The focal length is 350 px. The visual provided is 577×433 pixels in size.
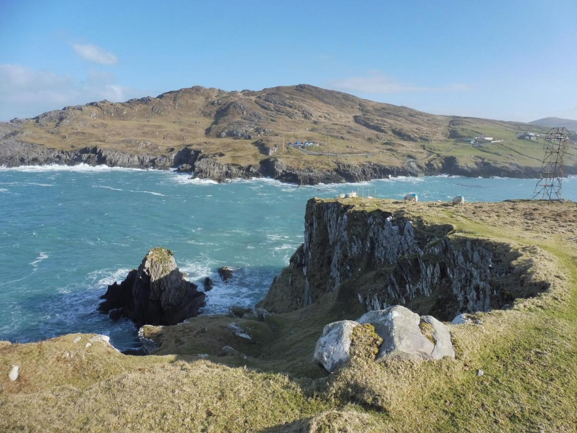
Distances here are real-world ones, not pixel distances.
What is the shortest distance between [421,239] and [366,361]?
22169 mm

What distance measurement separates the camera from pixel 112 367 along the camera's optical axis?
754 inches

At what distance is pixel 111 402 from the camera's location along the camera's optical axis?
1409 centimetres

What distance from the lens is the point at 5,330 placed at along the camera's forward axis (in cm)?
4212

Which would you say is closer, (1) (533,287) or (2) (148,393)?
(2) (148,393)

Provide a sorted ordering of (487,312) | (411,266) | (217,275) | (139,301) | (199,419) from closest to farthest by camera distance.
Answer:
1. (199,419)
2. (487,312)
3. (411,266)
4. (139,301)
5. (217,275)

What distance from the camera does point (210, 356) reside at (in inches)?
942

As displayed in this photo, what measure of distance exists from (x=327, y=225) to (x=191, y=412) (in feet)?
136

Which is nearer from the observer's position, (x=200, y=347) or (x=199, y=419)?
(x=199, y=419)

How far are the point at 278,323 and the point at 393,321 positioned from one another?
2336 centimetres

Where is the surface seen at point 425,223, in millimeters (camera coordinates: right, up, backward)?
(13844, -753, -35125)

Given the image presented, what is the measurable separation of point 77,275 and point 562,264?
6379 centimetres

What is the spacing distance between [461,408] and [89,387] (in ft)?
51.4

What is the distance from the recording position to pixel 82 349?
2055 cm

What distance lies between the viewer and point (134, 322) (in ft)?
157

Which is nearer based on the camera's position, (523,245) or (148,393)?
(148,393)

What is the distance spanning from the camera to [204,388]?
47.2 ft

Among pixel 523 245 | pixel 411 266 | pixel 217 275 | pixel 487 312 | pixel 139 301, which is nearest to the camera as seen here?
pixel 487 312

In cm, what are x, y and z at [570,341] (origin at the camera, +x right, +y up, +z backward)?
(1241, -548, -1525)

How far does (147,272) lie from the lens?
47812 millimetres

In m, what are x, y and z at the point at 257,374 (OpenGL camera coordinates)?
(-1.38, -7.06, -15.52)

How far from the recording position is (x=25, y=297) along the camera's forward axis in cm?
5006

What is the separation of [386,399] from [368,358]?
6.26 feet
